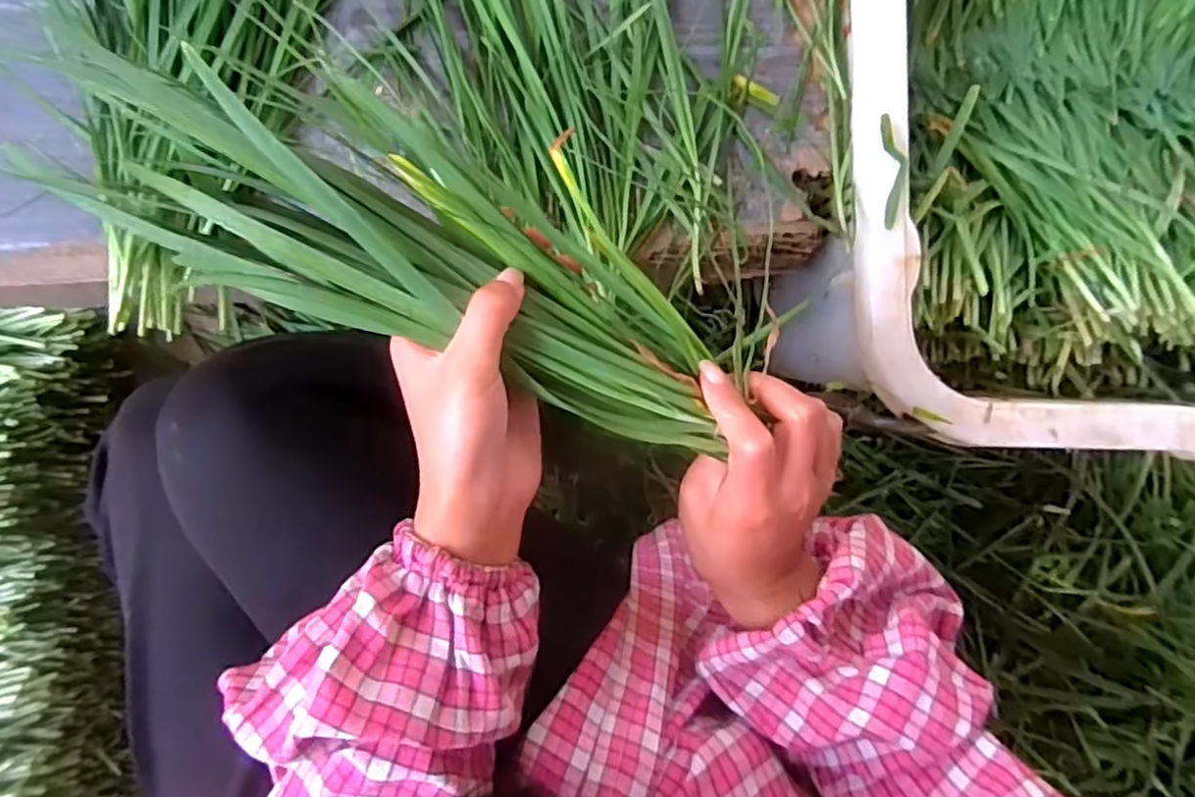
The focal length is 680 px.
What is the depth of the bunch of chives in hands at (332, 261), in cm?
27.1
